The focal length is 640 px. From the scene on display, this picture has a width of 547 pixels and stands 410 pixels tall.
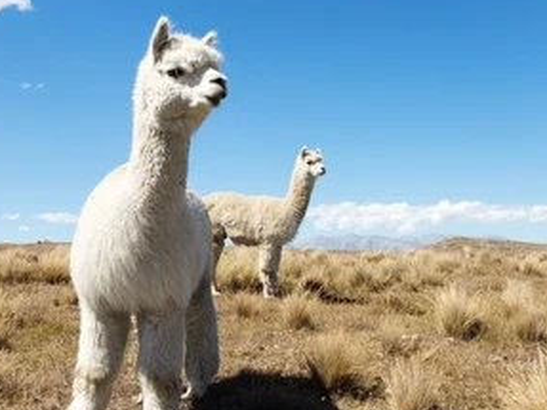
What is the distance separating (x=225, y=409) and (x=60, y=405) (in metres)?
1.40

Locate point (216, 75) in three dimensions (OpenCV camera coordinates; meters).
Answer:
(-0.36, -0.82, 3.99)

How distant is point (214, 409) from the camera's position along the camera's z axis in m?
5.64

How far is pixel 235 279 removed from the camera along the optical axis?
42.3 feet

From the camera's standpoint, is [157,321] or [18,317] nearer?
[157,321]

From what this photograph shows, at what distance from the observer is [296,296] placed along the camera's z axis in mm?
9841

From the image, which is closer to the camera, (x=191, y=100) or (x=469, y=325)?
(x=191, y=100)

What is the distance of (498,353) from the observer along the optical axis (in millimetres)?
8045

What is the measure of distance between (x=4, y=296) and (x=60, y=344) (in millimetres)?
2912

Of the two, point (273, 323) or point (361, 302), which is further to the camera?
point (361, 302)

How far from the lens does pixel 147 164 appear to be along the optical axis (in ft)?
14.0

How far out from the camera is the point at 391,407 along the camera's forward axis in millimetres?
5662

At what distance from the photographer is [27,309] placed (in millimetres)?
9194

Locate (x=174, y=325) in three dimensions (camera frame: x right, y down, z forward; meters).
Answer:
(-0.70, 0.85, 4.54)

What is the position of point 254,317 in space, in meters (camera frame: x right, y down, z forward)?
(-0.29, 1.67, 9.56)

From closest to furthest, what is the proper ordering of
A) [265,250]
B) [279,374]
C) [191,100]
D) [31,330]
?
[191,100] < [279,374] < [31,330] < [265,250]

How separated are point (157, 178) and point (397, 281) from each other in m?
11.4

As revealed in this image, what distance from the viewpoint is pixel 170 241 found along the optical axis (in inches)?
172

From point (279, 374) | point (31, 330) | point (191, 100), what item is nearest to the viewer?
point (191, 100)

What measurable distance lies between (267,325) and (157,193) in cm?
517

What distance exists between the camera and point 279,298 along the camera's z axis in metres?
11.3

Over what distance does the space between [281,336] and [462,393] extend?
2.80m

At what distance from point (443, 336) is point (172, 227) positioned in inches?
222
